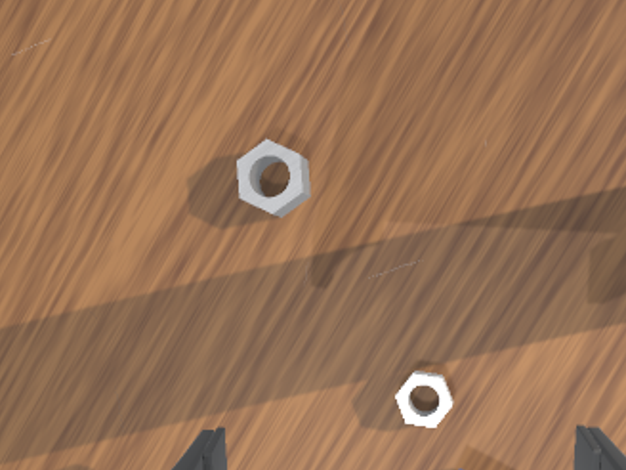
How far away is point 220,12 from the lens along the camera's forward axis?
29.6cm

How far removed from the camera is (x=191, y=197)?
293 millimetres

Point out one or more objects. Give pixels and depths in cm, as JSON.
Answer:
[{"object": "nut", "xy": [420, 415], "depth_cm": 25.5}]

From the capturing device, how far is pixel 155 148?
29.9 cm

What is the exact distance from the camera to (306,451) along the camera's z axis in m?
0.273

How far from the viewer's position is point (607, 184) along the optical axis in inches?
10.01

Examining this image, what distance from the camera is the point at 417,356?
0.266 meters

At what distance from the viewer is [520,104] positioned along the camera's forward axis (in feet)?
0.868
